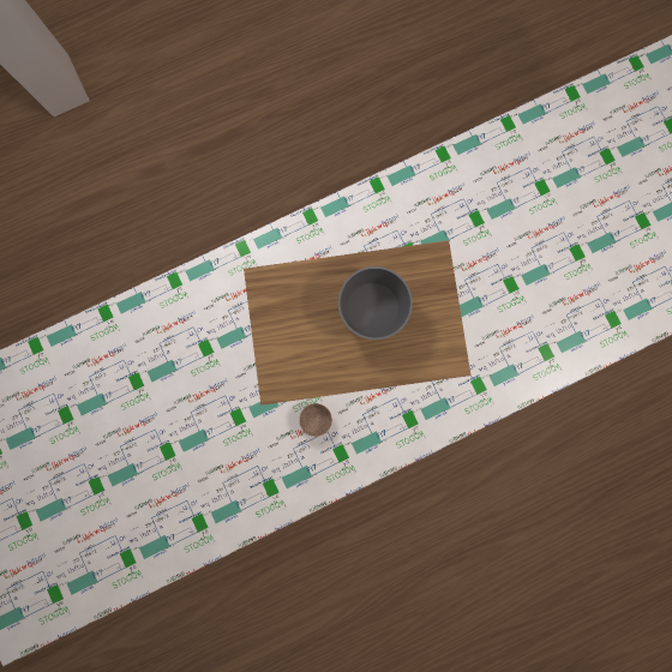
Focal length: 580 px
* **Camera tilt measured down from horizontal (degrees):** 84
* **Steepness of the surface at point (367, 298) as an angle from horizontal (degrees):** 0
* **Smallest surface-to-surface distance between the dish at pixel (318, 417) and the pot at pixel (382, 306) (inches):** 6.2
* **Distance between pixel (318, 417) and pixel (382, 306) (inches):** 10.5
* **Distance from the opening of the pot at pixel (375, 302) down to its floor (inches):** 3.0
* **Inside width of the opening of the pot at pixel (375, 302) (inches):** 5.4
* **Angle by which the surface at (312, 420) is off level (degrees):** 1
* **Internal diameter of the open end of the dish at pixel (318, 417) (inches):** 2.5
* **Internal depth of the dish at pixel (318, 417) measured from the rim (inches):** 1.0
